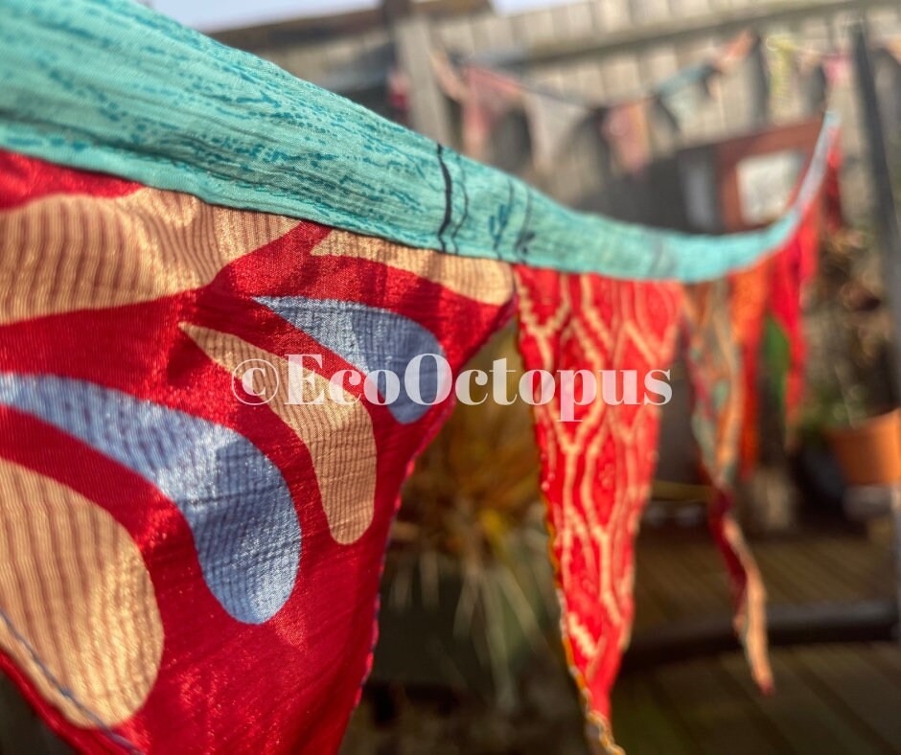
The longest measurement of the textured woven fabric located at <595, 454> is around 0.200 m.
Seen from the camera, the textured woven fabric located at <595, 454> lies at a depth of 0.469 m.
